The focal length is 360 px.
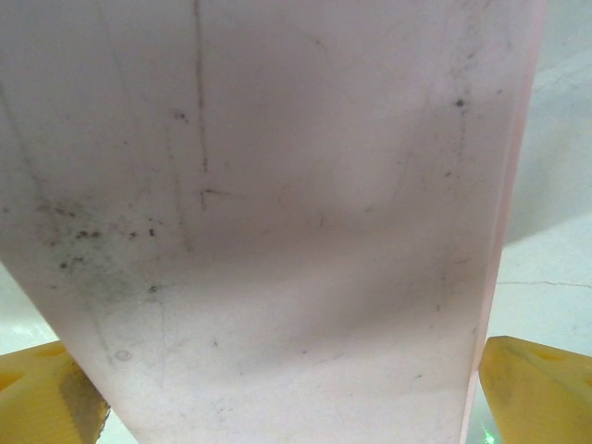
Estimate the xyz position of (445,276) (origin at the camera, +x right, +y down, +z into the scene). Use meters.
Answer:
(0.029, 0.010, 0.068)

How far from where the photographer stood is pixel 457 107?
51mm

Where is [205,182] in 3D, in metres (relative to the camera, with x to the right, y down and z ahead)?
(-0.013, -0.006, 0.053)

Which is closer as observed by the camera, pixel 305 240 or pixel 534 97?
pixel 305 240

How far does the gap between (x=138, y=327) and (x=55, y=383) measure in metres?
0.022

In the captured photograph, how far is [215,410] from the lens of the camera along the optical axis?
0.082 m

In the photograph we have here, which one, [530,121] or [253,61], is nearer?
[253,61]

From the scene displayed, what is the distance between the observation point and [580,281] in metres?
0.119

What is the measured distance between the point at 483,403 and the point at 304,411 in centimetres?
11.0

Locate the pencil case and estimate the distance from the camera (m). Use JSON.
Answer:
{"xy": [277, 213], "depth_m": 0.057}

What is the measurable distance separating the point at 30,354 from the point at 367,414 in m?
0.079

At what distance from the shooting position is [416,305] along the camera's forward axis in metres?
0.071

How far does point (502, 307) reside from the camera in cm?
12.1

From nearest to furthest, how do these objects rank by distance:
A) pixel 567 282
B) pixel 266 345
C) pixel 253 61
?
1. pixel 253 61
2. pixel 266 345
3. pixel 567 282

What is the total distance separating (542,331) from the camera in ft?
0.430

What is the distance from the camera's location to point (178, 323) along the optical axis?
2.63 inches

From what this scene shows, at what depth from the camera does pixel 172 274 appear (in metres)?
0.061

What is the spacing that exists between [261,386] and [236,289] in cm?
2.8
